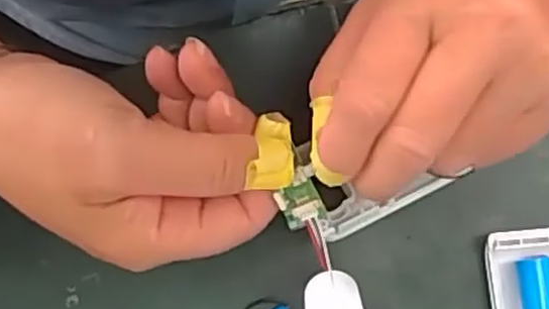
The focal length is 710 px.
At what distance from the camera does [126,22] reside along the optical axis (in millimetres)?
402

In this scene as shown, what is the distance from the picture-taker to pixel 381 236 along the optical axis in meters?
0.297

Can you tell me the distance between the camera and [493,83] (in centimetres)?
21.6

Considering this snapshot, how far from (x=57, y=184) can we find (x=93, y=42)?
249 millimetres

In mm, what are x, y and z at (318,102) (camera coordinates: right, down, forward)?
(16, -19, 255)

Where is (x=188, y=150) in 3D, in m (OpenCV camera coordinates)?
(-0.027, -0.001, 0.226)

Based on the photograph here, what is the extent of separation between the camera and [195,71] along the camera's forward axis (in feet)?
0.846

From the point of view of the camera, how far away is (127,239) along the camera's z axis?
9.25 inches

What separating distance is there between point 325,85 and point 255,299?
0.313 ft

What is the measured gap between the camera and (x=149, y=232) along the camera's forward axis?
237mm

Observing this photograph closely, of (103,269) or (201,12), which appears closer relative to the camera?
(103,269)

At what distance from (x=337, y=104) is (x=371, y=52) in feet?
0.065

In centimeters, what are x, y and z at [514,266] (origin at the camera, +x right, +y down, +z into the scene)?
(9.8, 4.5, 29.0)

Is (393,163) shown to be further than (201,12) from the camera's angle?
No

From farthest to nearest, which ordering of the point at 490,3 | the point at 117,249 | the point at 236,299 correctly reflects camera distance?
the point at 236,299 → the point at 117,249 → the point at 490,3

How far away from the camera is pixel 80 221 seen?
0.232 metres

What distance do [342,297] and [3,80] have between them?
0.132 meters

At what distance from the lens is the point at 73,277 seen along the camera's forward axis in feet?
0.961

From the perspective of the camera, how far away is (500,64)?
0.214 meters

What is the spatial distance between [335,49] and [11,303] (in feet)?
0.542

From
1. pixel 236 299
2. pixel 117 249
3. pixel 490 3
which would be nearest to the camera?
pixel 490 3

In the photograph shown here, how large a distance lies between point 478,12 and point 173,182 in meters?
0.107

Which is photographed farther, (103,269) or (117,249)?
(103,269)
